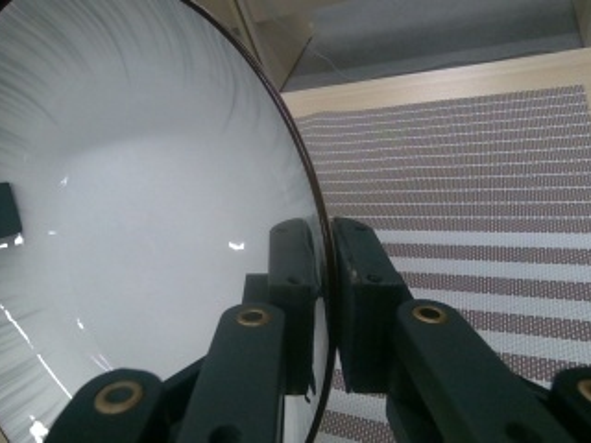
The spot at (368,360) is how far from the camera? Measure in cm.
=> Approximately 7.6 centimeters.
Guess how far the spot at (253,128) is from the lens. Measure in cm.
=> It's about 11.6 centimeters away.
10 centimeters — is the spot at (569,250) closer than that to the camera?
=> no
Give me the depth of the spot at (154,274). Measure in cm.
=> About 16.5 centimeters from the camera.
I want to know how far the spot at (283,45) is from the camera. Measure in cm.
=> It's 200.2 centimeters away.
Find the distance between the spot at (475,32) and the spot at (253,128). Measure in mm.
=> Close to 1986 millimeters.
